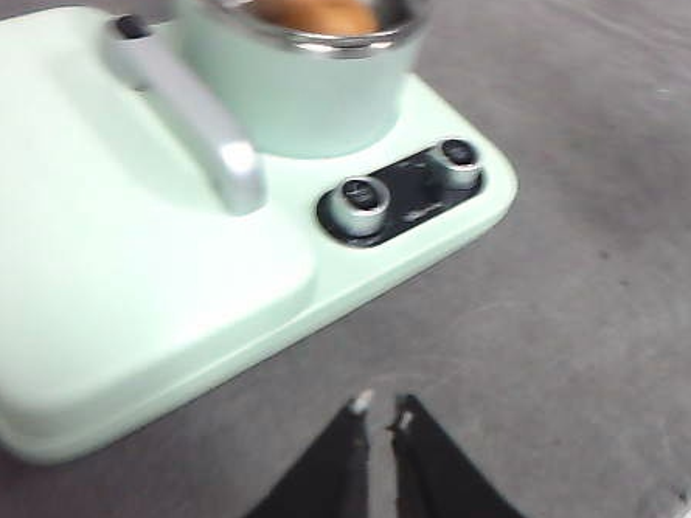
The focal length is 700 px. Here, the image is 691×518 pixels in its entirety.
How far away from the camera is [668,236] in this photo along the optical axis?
21.90 inches

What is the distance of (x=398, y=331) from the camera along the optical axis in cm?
45.4

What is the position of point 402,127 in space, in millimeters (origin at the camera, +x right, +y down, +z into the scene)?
(40, -93, 494)

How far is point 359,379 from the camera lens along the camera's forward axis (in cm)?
42.8

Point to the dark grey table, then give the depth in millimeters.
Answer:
[620,234], 547 millimeters

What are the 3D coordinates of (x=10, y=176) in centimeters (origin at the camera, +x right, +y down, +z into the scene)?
(-16.7, -4.2, 36.3)

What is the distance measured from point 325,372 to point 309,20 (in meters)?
0.21

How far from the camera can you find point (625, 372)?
0.47 m

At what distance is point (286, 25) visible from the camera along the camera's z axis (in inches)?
16.34

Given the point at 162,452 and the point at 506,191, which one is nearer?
the point at 162,452

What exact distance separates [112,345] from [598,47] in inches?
23.08

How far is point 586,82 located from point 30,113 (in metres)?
0.49

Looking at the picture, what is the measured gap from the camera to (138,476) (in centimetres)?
37.1

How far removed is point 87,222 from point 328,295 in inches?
5.05

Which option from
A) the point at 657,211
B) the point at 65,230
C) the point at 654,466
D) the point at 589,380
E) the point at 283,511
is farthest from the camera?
the point at 657,211

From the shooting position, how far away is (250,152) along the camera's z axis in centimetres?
36.1

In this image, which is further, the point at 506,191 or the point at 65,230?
the point at 506,191

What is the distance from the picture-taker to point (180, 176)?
384 mm
